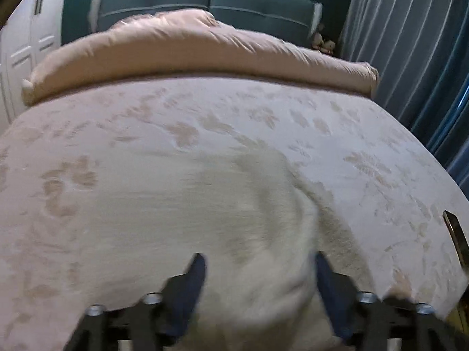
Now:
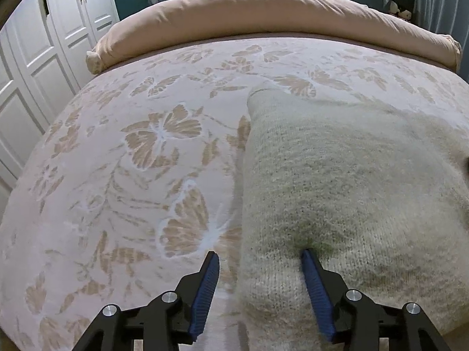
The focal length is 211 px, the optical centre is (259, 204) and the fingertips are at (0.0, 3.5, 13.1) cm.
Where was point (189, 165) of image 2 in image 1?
[85, 216]
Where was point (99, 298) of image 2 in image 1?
[29, 326]
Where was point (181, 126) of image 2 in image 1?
[84, 177]
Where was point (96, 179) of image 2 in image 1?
[20, 223]
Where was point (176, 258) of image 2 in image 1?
[76, 293]
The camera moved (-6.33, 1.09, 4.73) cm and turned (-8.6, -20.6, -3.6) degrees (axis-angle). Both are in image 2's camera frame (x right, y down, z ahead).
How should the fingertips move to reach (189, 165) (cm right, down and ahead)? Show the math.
Match in image 1: (85, 216)
Lens distortion: too large to triangulate
Depth by eye ≈ 22.9 cm
Right of the camera ≈ -8.0 cm
Down from the camera ≈ -4.4 cm
Offset = (right, down, depth) − fingertips = (-8.0, -4.4, 22.9) − (0.0, 3.5, 13.1) = (-8.0, -7.9, 9.8) cm
Would the fingertips close on that exact spot? no
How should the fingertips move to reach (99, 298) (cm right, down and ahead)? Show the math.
Match in image 1: (29, 326)
Lens distortion: too large to triangulate
Depth by eye ≈ 14.6 cm
Right of the camera ≈ -15.6 cm
Down from the camera ≈ 9.2 cm
Offset = (right, down, depth) − fingertips = (-15.6, 9.2, 14.6) − (0.0, 3.5, 13.1) = (-15.6, 5.7, 1.5) cm
Would the fingertips close on that exact spot? no
